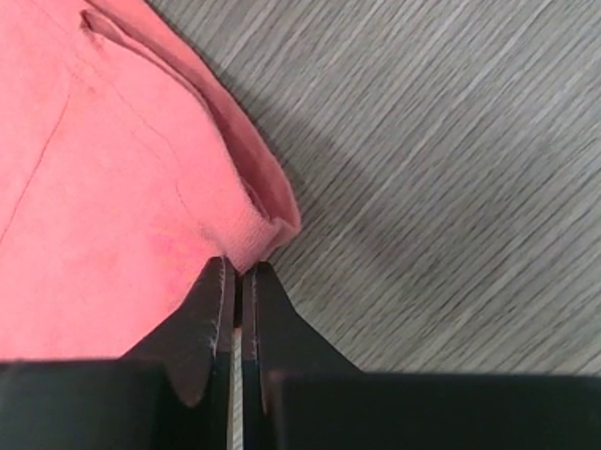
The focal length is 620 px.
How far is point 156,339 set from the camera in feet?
0.309

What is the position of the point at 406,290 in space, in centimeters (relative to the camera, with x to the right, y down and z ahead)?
(2.9, 1.8, 17.4)

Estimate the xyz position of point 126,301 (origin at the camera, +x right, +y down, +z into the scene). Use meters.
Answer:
(-0.062, 0.027, 0.218)

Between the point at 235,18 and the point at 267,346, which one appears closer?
the point at 267,346

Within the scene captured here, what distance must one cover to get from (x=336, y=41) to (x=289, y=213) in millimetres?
52

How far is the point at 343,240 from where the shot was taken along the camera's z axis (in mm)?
181

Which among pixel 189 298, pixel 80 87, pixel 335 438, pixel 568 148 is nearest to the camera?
pixel 335 438

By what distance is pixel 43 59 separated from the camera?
8.95 inches

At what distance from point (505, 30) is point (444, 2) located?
18 millimetres

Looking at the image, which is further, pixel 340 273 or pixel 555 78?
pixel 340 273

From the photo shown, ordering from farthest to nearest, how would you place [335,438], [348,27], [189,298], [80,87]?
1. [80,87]
2. [348,27]
3. [189,298]
4. [335,438]

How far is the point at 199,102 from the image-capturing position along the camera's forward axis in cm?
19.7

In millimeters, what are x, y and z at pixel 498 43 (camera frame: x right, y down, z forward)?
(50, -47, 161)

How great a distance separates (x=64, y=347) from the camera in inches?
9.13

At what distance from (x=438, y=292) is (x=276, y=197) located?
54 millimetres

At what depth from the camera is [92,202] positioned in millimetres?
222

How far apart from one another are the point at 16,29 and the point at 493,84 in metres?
0.180

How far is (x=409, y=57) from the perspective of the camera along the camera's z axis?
17.1cm

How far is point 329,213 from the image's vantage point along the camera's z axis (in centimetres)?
18.3

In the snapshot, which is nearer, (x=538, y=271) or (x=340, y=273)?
(x=538, y=271)

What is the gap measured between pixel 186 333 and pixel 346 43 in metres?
0.111

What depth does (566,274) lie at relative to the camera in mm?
157

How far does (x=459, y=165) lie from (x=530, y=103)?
2.3 cm
